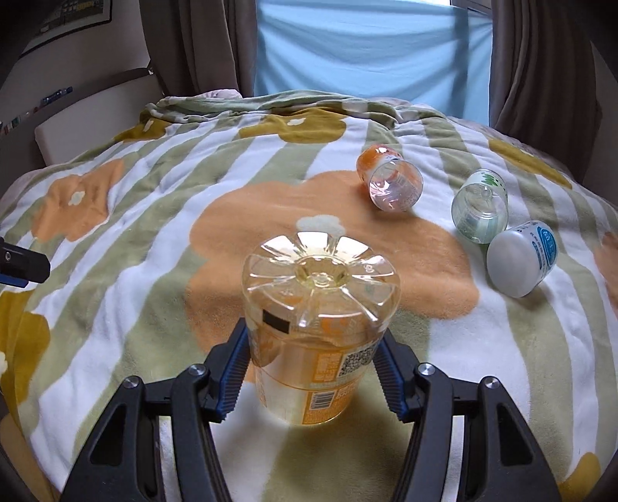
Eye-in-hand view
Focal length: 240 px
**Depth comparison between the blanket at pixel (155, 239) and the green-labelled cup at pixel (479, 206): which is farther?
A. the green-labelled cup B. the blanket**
B.

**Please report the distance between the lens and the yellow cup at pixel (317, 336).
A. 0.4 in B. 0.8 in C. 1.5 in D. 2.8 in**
D.

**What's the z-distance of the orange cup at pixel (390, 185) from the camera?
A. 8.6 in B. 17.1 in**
A.

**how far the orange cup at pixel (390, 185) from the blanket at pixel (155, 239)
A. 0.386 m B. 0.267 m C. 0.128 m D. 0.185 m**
B.

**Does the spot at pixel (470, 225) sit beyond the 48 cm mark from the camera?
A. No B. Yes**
A.

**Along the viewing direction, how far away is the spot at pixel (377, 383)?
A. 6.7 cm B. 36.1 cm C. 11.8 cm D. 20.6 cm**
C.

